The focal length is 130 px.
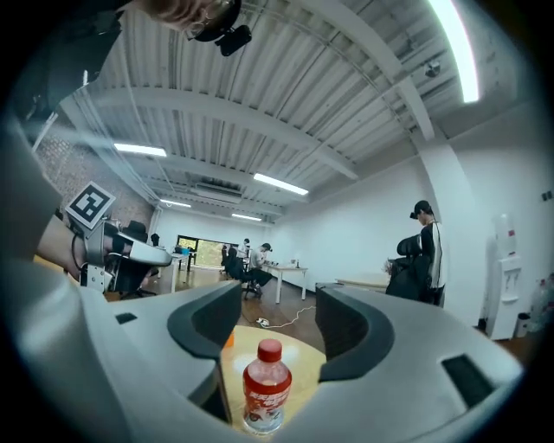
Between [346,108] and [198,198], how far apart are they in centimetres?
481.2

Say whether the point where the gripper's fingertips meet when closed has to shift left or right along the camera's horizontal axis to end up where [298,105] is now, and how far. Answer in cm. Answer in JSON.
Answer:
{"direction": "right", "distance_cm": 27.3}

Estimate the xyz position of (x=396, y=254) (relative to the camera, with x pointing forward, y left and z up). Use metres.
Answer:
(1.602, -1.854, -0.539)

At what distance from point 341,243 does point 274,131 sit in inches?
95.53

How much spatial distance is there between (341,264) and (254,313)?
1.926 meters

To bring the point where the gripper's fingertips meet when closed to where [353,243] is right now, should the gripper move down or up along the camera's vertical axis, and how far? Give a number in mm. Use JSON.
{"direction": "down", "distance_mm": 402}

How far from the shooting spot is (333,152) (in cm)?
209.8

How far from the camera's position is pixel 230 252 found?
101.44 inches

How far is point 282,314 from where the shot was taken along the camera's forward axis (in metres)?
1.887

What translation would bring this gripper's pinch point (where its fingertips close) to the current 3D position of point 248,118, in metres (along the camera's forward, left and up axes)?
(1.341, 0.382, 1.390)

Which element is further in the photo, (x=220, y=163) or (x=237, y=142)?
(x=220, y=163)

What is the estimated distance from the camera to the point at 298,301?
8.325ft

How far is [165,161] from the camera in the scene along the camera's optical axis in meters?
2.223

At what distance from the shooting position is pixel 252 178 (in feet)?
10.160

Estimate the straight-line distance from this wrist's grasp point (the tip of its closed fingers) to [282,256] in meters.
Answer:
4.633

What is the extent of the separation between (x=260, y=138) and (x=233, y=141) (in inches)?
20.70

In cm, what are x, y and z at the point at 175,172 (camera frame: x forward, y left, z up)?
(298.5, 288.4, 134.1)

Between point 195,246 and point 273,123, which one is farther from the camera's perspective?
point 195,246

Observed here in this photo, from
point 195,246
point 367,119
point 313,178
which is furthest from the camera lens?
point 195,246

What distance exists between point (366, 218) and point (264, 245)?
219.4cm

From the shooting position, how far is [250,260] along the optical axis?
2.798 metres

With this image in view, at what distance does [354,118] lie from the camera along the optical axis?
1.411 m

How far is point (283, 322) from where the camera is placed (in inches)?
64.46

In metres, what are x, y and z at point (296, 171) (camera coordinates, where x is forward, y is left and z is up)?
(2.895, -0.415, 1.125)

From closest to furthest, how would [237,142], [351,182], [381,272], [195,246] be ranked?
1. [381,272]
2. [237,142]
3. [351,182]
4. [195,246]

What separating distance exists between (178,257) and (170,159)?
2.127m

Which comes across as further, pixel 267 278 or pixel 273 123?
pixel 267 278
